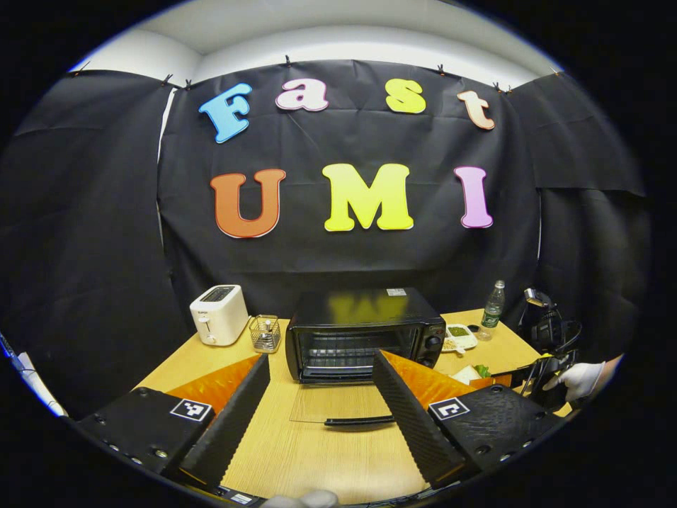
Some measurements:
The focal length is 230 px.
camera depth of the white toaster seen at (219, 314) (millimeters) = 528
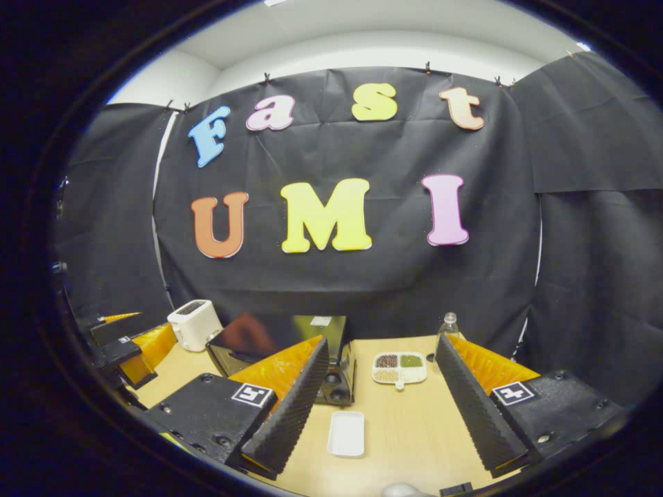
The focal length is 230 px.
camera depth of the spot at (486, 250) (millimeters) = 672
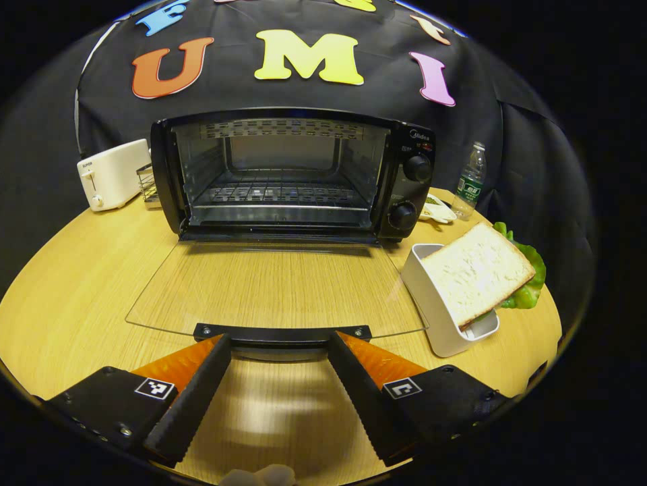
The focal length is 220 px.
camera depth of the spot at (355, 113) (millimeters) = 182
